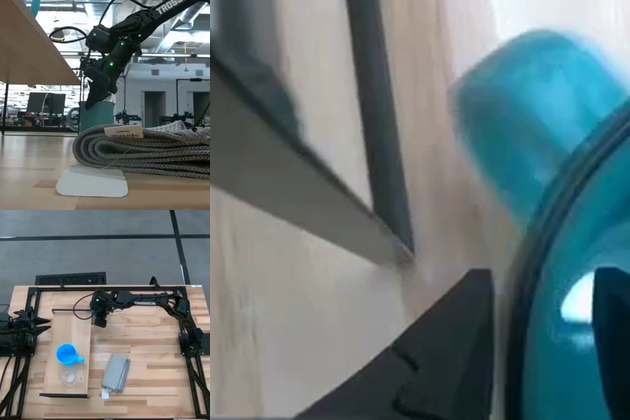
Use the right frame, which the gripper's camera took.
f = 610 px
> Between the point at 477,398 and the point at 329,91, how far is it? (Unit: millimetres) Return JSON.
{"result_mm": 142}
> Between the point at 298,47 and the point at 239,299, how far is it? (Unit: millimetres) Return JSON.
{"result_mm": 82}
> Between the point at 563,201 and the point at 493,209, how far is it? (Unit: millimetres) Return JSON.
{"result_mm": 97}
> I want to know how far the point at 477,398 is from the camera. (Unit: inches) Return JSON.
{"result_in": 2.9}
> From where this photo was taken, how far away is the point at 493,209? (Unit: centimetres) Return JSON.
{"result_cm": 18.8}
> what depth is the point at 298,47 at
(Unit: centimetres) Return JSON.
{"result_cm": 20.1}
